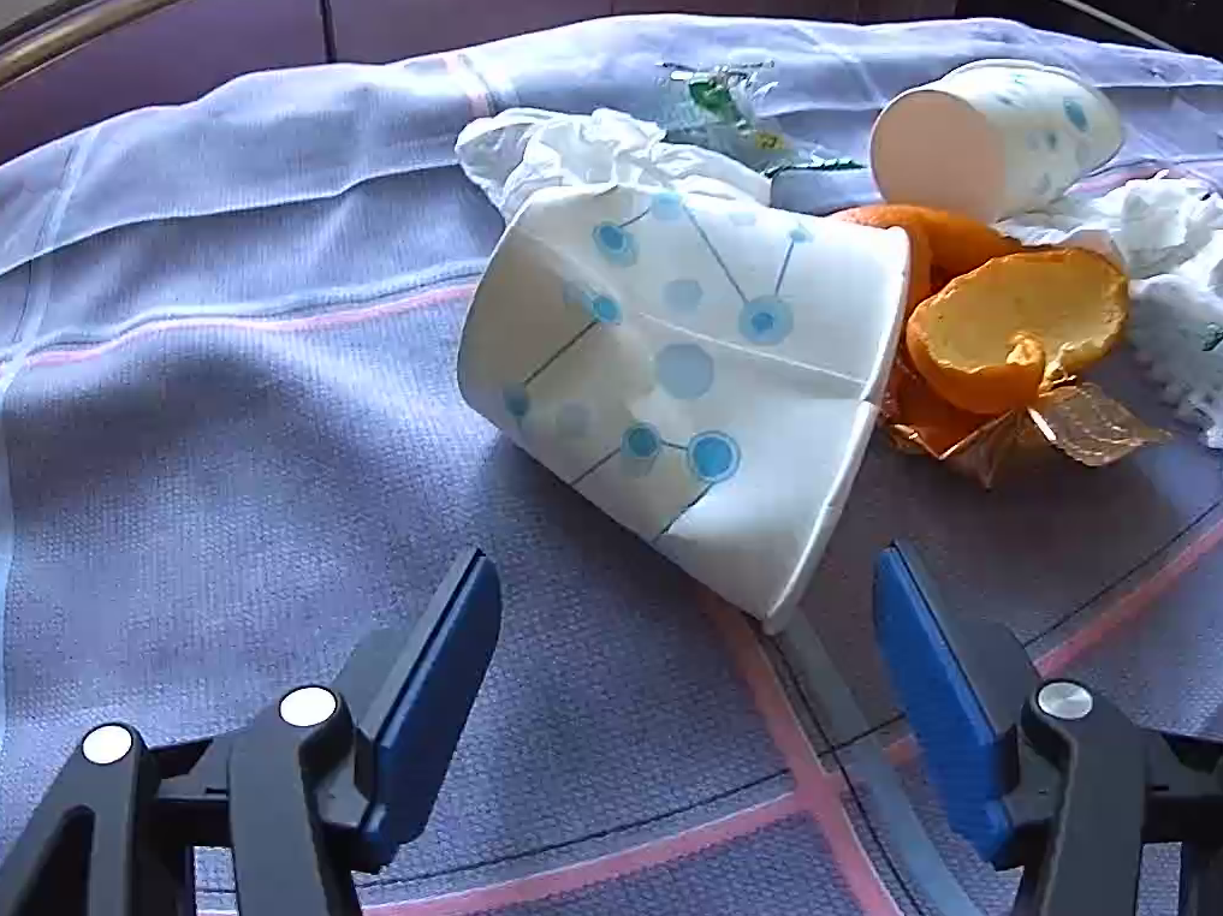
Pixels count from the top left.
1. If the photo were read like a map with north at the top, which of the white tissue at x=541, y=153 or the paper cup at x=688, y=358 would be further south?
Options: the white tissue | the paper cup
the paper cup
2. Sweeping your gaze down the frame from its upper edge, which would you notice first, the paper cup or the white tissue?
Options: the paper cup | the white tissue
the white tissue
